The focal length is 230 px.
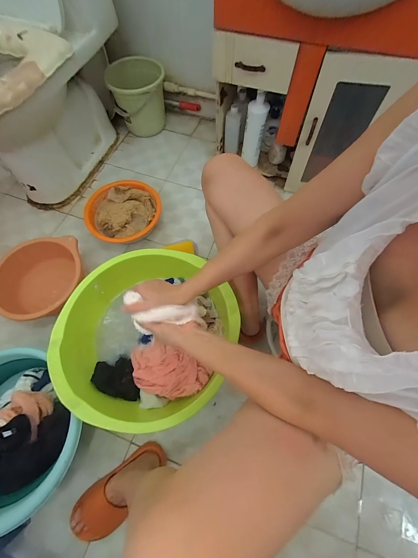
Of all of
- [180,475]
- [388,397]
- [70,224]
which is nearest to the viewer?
[388,397]

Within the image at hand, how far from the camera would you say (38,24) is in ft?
2.145

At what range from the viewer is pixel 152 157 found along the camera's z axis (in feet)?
3.410

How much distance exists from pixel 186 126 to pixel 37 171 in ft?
2.255

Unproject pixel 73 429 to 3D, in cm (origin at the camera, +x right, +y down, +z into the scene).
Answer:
(-31.1, 34.6, 53.0)

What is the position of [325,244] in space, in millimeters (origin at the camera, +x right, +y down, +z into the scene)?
(160, -47, 317)

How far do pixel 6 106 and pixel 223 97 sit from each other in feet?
2.128

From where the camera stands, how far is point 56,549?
21.13 inches

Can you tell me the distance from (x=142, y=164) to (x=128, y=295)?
79.1cm

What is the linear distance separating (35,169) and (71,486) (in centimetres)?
96.6

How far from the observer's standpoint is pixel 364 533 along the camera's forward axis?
1.816 ft

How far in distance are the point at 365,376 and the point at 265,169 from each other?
0.961 meters

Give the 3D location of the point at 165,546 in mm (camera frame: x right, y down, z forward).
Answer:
(-41, 251, 216)

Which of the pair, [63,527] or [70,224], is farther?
[70,224]

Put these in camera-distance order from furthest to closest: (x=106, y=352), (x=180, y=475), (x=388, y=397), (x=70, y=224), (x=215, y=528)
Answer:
(x=70, y=224) → (x=106, y=352) → (x=180, y=475) → (x=215, y=528) → (x=388, y=397)

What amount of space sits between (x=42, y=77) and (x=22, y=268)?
0.540 m

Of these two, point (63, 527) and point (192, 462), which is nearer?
point (192, 462)

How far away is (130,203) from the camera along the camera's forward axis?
0.837 m

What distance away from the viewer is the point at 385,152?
0.219 m

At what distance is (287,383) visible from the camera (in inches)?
13.24

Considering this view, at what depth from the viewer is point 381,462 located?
0.215 m

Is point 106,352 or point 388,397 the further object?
point 106,352

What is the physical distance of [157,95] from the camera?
929 mm
